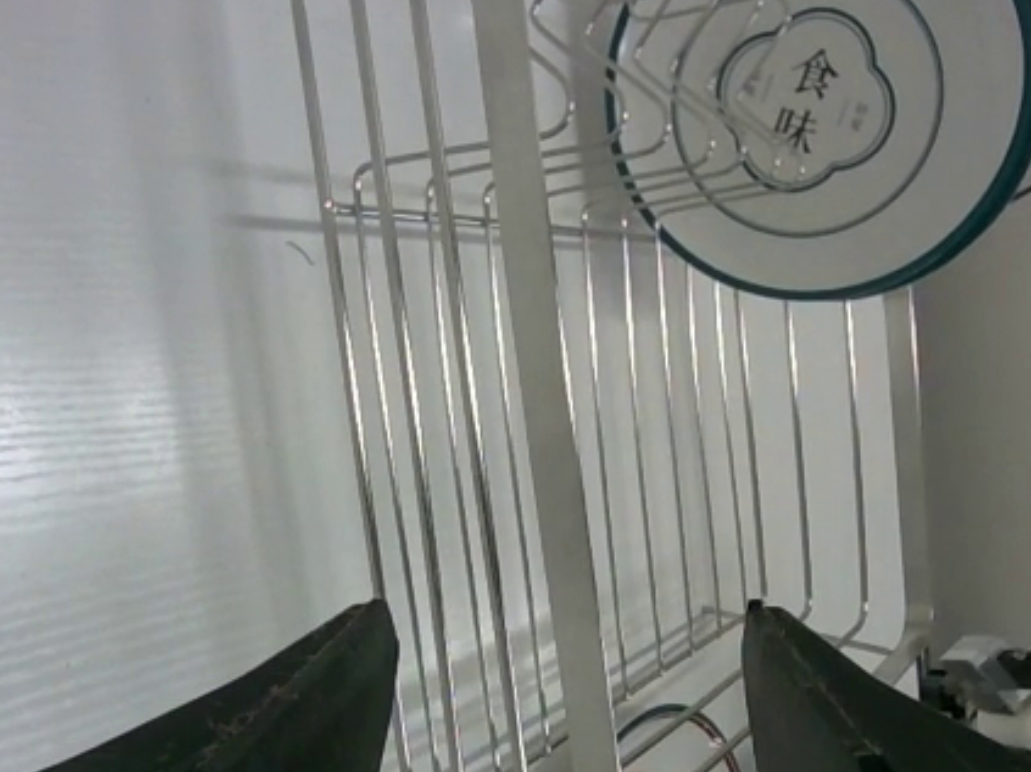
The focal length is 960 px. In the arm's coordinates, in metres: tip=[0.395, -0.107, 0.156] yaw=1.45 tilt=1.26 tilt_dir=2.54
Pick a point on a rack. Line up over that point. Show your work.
Rack: at (610, 444)
Spot straight below the gripper: (69, 629)
Gap right in the picture ≈ 0.241 m
Gap up in the picture ≈ 0.085 m
Picture right, in the arm's axes = (cos(yaw), sin(yaw)) = (cos(1.45), sin(1.45)) = (0.121, 0.993)
Picture up, in the arm's axes = (-sin(yaw), cos(yaw)) = (-0.993, 0.121)
Move = gap right * picture right + gap up * picture up = 0.241 * (0.121, 0.993) + 0.085 * (-0.993, 0.121) = (-0.055, 0.250) m
Goal = tip + move = (0.395, -0.107) + (-0.055, 0.250) = (0.340, 0.143) m
Distance to move = sqrt((-0.055)^2 + 0.250^2) = 0.256 m
Lined up already (within 0.02 m)? 0.256 >= 0.02, so no
